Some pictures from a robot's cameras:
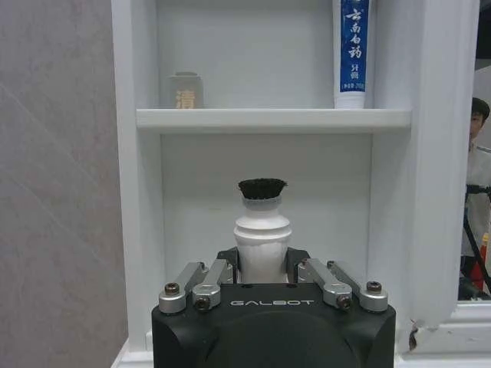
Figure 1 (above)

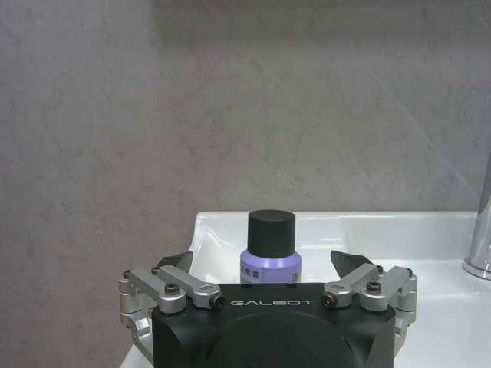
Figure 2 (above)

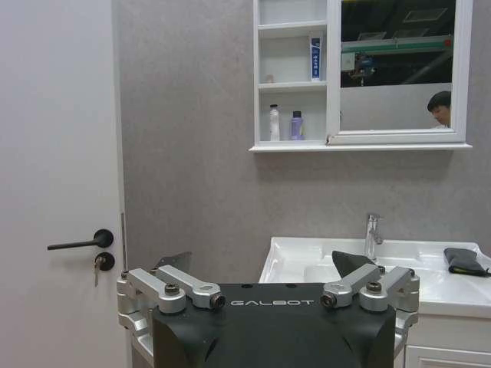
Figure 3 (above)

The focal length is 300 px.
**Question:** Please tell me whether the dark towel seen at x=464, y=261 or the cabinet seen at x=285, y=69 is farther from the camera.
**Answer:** cabinet

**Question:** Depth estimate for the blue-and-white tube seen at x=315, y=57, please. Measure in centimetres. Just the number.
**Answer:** 118.4

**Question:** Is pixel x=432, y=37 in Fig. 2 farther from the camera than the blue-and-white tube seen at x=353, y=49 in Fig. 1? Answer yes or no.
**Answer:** Yes

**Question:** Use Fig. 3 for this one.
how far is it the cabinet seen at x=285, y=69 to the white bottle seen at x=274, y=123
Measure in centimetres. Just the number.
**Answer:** 24.4

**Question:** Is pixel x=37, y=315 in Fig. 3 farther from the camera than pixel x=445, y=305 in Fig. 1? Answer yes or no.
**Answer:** Yes

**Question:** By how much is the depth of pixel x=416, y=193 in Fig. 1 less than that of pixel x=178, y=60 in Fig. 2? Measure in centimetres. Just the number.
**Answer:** 14.9

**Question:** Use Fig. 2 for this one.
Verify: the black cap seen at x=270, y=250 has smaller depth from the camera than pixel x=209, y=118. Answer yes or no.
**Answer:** Yes

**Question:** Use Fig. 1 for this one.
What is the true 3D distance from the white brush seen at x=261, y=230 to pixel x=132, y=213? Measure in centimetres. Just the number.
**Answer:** 14.4

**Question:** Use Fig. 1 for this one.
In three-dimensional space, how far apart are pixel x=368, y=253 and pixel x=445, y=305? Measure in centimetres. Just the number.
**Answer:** 11.8

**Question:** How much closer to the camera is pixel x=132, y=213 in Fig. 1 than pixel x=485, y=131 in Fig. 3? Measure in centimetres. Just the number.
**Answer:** 85.1

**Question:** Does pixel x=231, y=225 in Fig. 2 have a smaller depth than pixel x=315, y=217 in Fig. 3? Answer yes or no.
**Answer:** Yes

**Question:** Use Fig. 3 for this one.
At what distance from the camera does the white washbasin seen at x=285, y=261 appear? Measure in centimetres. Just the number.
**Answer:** 121.5

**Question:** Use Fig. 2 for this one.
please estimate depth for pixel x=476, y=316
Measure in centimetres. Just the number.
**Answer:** 34.4

